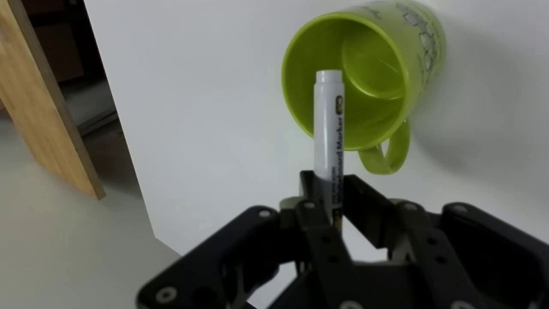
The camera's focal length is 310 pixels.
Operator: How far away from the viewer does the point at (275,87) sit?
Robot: About 13.5 inches
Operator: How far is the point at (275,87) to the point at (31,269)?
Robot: About 39.8 inches
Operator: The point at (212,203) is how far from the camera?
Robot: About 21.2 inches
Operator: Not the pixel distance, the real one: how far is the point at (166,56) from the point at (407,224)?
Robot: About 16.0 inches
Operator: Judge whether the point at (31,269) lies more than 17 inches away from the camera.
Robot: Yes
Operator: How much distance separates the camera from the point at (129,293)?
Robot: About 33.9 inches
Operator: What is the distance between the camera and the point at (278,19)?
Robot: About 11.9 inches
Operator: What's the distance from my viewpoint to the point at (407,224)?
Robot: About 4.3 inches
